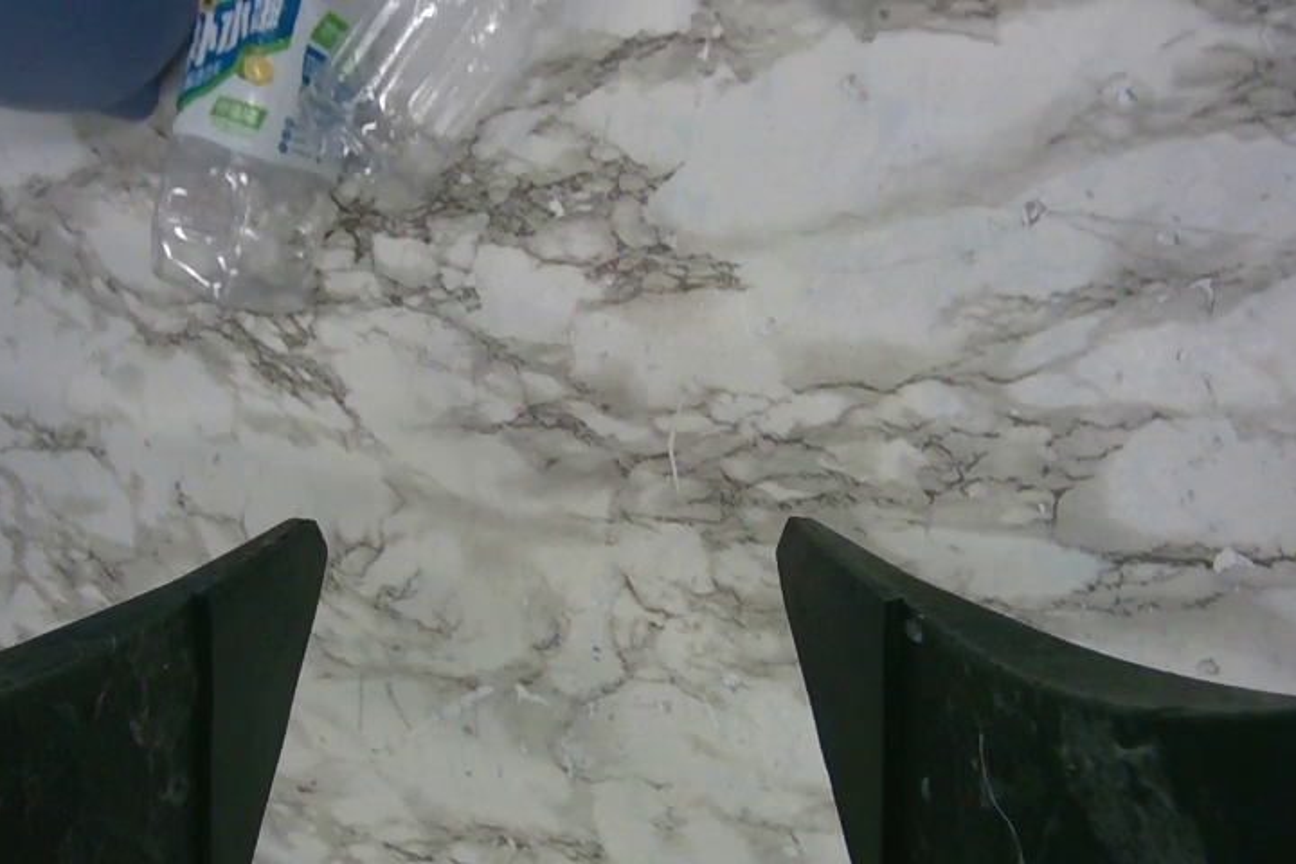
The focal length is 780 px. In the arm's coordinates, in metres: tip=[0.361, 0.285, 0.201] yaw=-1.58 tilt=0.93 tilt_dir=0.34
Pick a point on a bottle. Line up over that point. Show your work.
Bottle: pixel (330, 90)
Spot straight below the gripper: (750, 472)
Error right in the picture ≈ -0.180 m
Error up in the picture ≈ 0.170 m
Picture right, in the arm's axes = (cos(yaw), sin(yaw)) = (cos(-1.58), sin(-1.58)) = (-0.009, -1.000)
Picture up, in the arm's axes = (-sin(yaw), cos(yaw)) = (1.000, -0.009)
Move = error right × picture right + error up × picture up = -0.180 × (-0.009, -1.000) + 0.170 × (1.000, -0.009) = (0.172, 0.178) m
Goal = tip + move = (0.361, 0.285) + (0.172, 0.178) = (0.533, 0.463) m
Distance to move = √(0.172² + 0.178²) = 0.248 m
Lined up to begin with (within 0.02 m)? 0.248 ≥ 0.02, so no
